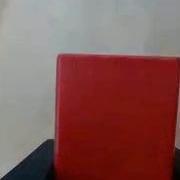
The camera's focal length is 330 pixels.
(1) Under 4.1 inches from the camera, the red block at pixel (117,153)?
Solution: yes
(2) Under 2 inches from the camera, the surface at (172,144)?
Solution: no
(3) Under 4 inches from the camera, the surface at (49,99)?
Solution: no
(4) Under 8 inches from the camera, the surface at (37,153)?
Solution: yes
